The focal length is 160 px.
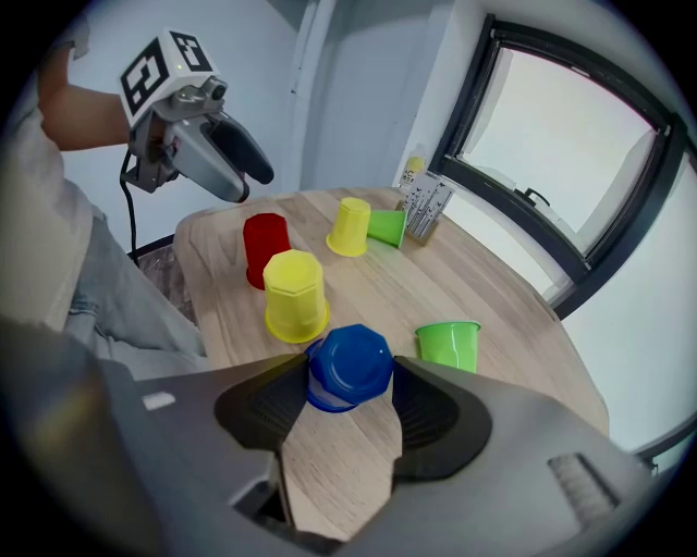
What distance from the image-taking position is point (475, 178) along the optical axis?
1.946 feet

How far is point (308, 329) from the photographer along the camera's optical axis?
15.7 centimetres

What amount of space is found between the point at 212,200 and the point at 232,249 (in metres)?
1.409

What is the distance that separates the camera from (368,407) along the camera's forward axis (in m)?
0.133

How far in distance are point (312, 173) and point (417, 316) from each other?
1.342 m

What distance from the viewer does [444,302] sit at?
24.5cm

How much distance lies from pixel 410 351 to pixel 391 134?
794 millimetres

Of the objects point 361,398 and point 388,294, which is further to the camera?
point 388,294

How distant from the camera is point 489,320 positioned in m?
0.239

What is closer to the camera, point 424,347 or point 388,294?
point 424,347

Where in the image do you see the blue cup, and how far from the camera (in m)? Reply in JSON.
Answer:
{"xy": [350, 360], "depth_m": 0.091}

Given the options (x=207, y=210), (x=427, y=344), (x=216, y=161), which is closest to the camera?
(x=216, y=161)

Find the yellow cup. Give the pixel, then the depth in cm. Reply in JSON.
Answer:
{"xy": [293, 296], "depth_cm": 11.7}

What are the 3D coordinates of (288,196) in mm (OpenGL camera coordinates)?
(-160, 199, -377)

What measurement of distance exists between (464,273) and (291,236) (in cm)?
35.8

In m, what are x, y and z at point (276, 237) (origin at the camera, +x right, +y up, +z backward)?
(-0.079, 0.039, -0.161)

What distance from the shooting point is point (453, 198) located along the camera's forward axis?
74.1cm

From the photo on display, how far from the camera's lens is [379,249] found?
0.982 ft

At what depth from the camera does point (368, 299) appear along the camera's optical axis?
0.219m
